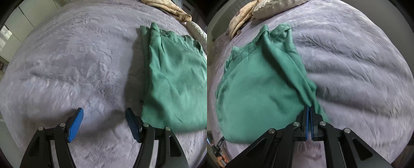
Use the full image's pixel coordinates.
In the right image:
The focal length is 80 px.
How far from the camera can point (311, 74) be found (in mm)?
152

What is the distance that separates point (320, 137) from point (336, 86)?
0.311ft

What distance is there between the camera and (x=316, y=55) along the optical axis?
0.158 metres

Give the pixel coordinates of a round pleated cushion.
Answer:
[274,7]

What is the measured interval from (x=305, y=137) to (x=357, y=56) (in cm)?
17.6

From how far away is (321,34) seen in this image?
16.4cm

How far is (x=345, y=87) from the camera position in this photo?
5.27 inches

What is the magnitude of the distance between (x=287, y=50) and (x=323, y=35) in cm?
9.8

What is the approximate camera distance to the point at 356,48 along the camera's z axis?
0.143m

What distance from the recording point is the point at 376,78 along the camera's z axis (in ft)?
0.403

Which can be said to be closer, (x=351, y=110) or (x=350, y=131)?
(x=350, y=131)

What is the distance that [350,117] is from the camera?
0.120 metres

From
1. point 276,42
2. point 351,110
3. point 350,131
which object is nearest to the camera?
point 350,131

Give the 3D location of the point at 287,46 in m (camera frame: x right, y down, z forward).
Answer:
(-0.044, -0.088, 0.148)

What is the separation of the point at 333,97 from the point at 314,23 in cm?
21.0

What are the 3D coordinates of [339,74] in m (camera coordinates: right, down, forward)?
(0.059, -0.026, 0.141)

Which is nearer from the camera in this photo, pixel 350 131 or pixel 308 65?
pixel 350 131

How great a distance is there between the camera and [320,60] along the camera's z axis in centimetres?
15.4
